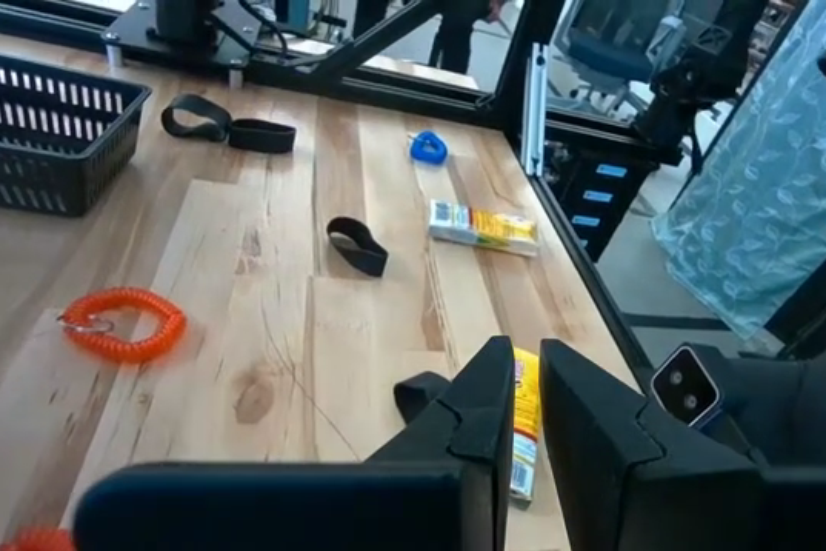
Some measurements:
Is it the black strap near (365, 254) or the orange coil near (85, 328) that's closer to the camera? the orange coil
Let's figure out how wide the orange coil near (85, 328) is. roughly 5.8 centimetres
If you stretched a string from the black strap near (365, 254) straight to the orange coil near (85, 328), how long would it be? roughly 16.3 centimetres
